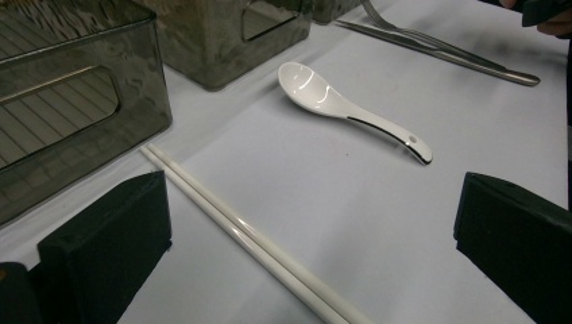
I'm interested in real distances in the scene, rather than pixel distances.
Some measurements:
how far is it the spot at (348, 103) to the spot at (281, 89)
Approximately 5.9 centimetres
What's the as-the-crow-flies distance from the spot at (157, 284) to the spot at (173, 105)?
Approximately 13.5 centimetres
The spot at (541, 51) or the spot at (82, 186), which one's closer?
The spot at (82, 186)
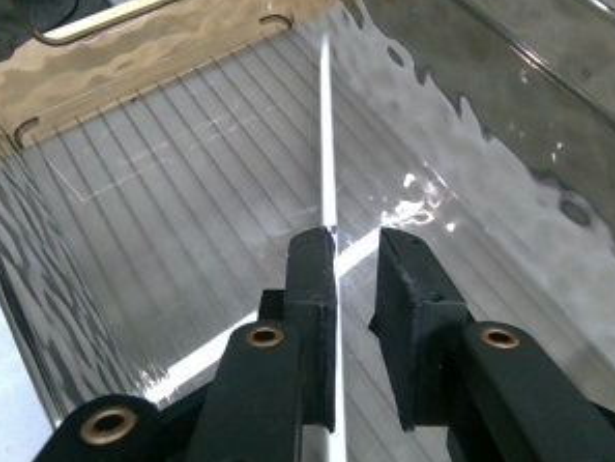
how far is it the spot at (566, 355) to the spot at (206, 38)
Approximately 21.9 centimetres
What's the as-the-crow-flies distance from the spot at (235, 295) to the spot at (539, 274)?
Approximately 12.5 centimetres
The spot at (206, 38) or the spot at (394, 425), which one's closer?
The spot at (394, 425)
